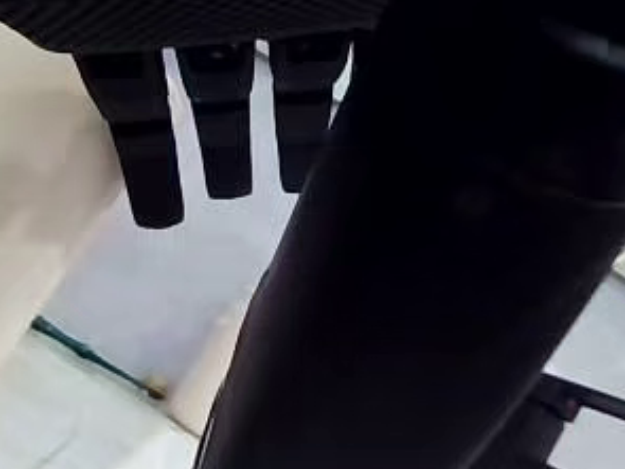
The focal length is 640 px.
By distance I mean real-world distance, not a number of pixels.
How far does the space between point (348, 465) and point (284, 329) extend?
0.045 feet

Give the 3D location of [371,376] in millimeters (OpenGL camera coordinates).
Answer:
(5, -12, -52)

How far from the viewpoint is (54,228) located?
0.671 feet

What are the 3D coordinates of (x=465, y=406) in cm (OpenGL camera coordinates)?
(1.3, -1.5, -5.4)

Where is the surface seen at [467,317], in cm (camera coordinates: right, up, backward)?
(1.2, -0.7, -5.0)

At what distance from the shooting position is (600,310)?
57.9 cm

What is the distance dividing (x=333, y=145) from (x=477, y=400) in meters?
0.024

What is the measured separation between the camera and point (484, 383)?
53mm

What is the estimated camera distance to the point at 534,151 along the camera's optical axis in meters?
0.047

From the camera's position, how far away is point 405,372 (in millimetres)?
52

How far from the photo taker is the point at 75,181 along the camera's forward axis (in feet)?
0.675

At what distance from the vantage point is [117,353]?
0.526 metres

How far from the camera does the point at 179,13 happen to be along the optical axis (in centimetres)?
6.5

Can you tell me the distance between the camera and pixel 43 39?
6.6 cm
